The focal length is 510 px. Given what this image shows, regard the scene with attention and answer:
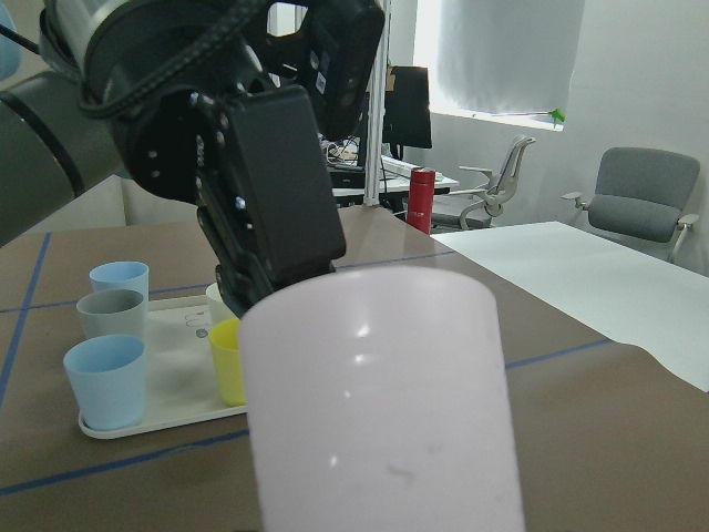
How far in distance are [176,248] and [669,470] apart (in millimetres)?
911

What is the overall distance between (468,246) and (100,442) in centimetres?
111.9

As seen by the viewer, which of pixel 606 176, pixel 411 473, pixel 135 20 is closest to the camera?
pixel 411 473

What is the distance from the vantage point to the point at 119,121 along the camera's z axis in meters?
0.213

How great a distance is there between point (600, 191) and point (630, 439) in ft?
8.012

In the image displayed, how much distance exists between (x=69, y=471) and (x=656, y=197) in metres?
2.753

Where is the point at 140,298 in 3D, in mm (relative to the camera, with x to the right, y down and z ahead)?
(-273, 44, 649)

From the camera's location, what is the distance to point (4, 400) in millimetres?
579

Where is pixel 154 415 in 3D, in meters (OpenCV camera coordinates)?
(-0.221, 0.166, 0.563)

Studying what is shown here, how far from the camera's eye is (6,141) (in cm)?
30.8

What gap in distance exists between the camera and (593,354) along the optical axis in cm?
72.2

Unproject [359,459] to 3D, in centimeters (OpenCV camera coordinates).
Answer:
(0.1, 5.1, 13.3)

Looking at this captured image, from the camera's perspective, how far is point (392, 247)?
110.7 centimetres

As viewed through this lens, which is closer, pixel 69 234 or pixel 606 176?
pixel 69 234

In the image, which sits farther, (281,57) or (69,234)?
(69,234)

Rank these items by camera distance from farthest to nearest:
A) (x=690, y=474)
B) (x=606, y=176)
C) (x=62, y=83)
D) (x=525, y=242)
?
(x=606, y=176) > (x=525, y=242) > (x=690, y=474) > (x=62, y=83)

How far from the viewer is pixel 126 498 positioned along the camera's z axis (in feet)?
1.502

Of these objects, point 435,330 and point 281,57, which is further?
point 281,57

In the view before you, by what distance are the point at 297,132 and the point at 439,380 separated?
98 mm

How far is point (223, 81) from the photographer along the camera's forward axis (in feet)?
0.693

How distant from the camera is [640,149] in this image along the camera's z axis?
2.577 metres

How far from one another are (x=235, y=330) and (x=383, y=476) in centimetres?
48.6

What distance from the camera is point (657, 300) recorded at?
45.52 inches
